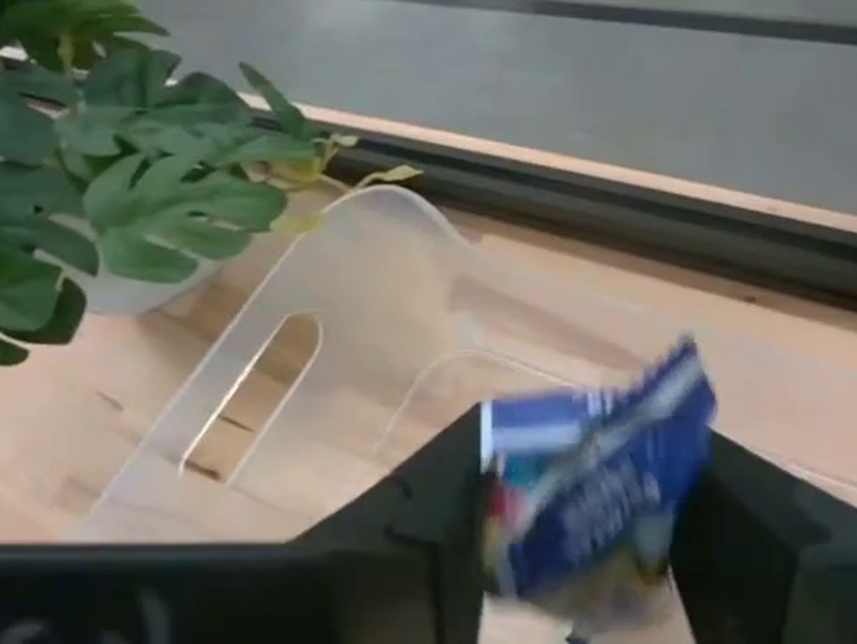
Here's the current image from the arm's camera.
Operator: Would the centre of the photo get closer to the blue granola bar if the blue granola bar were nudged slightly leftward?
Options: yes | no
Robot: yes
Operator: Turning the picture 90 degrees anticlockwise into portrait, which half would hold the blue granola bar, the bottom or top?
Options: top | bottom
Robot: top
